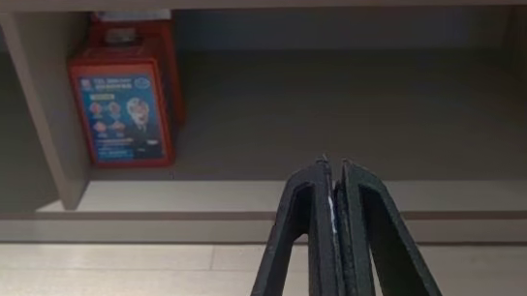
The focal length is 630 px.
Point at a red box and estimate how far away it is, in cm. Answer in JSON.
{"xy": [114, 73], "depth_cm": 93.8}
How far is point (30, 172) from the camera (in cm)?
104.8
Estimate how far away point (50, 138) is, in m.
0.888
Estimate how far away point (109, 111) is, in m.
0.977
